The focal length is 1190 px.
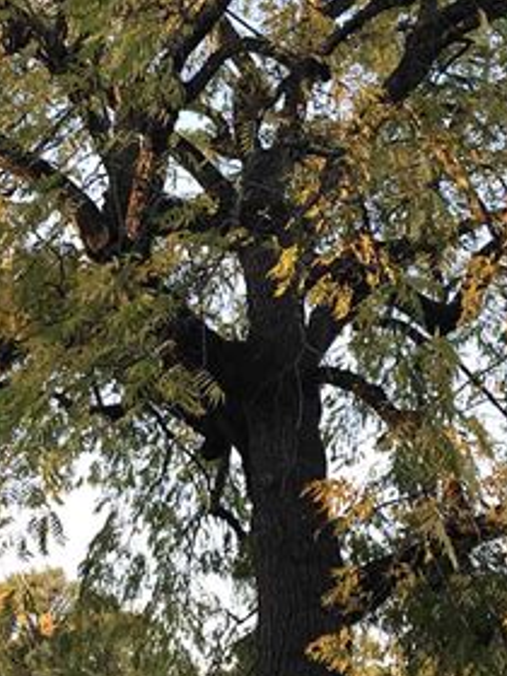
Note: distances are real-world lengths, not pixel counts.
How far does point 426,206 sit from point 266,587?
3824 millimetres

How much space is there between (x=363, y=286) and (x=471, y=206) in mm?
931

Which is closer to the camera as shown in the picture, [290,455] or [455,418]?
[455,418]

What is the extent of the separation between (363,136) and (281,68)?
245 cm

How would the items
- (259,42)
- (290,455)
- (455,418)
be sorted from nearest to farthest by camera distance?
(455,418), (259,42), (290,455)

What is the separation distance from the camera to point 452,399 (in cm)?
622

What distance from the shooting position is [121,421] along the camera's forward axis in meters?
8.37

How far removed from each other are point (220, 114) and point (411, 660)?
13.9ft

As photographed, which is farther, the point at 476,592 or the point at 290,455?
the point at 290,455

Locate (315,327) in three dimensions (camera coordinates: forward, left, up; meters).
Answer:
(9.22, -0.48, 0.09)

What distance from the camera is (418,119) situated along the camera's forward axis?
6.56 meters

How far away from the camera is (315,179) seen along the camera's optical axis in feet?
21.1

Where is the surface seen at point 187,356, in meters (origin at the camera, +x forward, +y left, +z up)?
(8.57, 0.48, -0.13)

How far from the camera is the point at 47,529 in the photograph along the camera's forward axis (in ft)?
28.5

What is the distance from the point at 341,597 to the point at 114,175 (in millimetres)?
3055

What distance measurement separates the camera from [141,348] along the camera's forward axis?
6.92 meters

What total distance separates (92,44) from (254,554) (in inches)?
192

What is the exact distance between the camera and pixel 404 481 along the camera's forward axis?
24.1 ft

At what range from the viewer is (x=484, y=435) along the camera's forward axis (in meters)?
6.23

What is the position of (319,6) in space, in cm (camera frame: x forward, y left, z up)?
(898, -51, 255)

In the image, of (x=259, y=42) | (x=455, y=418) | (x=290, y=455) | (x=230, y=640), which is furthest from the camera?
(x=230, y=640)

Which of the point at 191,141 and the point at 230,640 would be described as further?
the point at 230,640

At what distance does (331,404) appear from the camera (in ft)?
35.2
